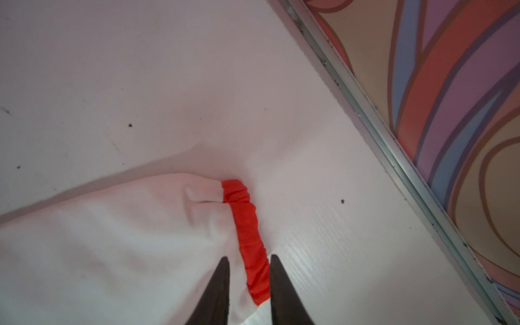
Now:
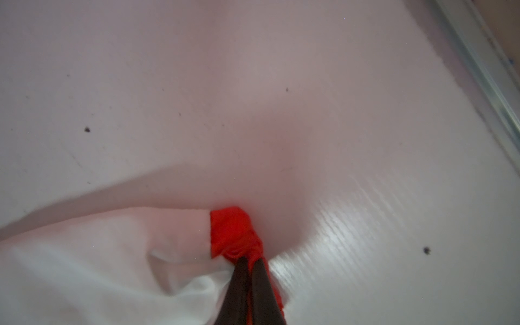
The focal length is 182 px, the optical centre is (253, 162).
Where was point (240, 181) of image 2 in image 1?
[240, 160]
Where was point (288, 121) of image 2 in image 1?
[269, 125]
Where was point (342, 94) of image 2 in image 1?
[297, 112]
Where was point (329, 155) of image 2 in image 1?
[292, 145]
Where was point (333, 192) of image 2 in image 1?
[295, 166]
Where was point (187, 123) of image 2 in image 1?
[208, 123]
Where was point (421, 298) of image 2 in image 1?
[346, 231]
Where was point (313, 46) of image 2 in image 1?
[281, 87]
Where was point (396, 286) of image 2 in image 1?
[333, 224]
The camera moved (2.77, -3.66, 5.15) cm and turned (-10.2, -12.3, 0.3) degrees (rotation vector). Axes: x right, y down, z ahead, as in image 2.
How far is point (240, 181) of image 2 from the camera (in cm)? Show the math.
Match in image 1: (240, 160)
Lens distortion: small
With the camera's turn undone = (240, 160) rotated by (10.2, 12.3, -0.3) degrees = (279, 127)
Shift in y = 127 − 181 = -54 px
Pixels from centre = 127 − 162 = -35 px
Depth = (focal length × move down − pixels from centre × move ahead) / shift = (182 × (-3.66) − (-35) × 5.15) / (-54) = (-666.12 − (-180.25)) / (-54) = -485.87 / (-54) = 9.0 cm
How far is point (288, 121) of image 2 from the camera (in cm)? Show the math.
Match in image 1: (269, 125)
Lens distortion: small
With the camera's turn undone = (269, 125) rotated by (10.2, 12.3, -0.3) degrees = (312, 87)
Shift in y = 87 − 121 = -34 px
Pixels from centre = 87 − 162 = -75 px
Depth = (focal length × move down − pixels from centre × move ahead) / shift = (182 × (-3.66) − (-75) × 5.15) / (-34) = (-666.12 − (-386.25)) / (-34) = -279.87 / (-34) = 8.2 cm
